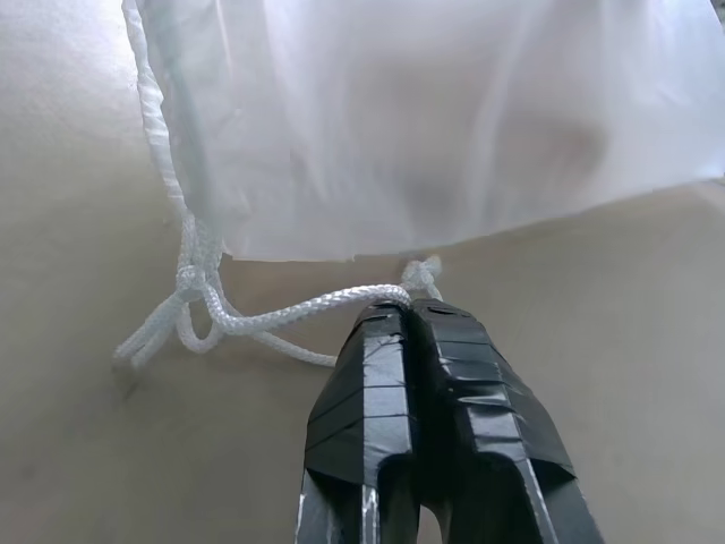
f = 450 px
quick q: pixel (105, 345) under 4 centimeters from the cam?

No

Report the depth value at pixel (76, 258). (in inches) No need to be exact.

5 inches

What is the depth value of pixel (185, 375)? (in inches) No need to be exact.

4 inches

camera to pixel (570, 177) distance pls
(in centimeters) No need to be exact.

16 centimeters

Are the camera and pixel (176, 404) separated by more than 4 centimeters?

Yes

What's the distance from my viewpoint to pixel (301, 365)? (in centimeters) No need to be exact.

11 centimeters

